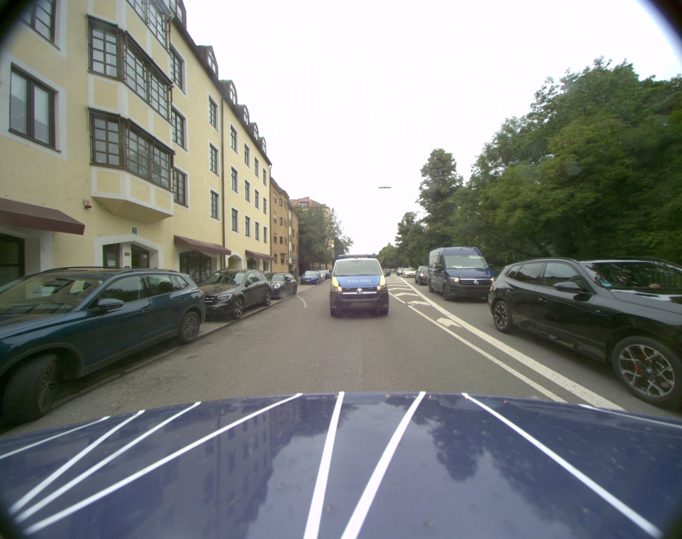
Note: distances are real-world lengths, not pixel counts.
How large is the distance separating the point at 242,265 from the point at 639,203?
25.8 meters

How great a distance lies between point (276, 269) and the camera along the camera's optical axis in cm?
3237

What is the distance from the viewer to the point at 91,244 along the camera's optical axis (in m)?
8.25

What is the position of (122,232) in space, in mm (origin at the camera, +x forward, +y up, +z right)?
(9475, 1570, -8693)

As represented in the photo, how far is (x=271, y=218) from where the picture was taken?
2988 cm

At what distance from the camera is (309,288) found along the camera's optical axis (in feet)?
70.5

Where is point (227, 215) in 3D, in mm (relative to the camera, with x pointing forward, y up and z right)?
(18367, 4329, -8839)

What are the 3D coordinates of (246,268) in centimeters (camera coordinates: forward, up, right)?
(2203, 36, -882)

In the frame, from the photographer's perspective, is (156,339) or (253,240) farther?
(253,240)

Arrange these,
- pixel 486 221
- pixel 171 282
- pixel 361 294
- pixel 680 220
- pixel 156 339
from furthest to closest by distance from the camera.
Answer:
1. pixel 486 221
2. pixel 680 220
3. pixel 361 294
4. pixel 171 282
5. pixel 156 339

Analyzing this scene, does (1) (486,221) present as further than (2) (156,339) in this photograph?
Yes

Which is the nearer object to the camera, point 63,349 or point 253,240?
point 63,349

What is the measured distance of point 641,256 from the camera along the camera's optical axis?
11672 mm

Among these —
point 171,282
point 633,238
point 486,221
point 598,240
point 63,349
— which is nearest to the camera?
point 63,349

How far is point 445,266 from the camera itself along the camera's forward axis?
1113 centimetres

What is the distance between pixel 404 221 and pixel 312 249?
27207 millimetres

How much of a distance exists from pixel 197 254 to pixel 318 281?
12.1m

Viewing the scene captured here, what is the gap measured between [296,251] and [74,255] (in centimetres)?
3944

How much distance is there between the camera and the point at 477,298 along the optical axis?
9.63 m

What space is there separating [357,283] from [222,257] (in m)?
13.6

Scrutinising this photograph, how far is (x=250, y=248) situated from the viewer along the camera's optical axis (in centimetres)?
2317

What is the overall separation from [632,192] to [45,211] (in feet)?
79.8

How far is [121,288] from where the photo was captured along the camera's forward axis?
12.8ft
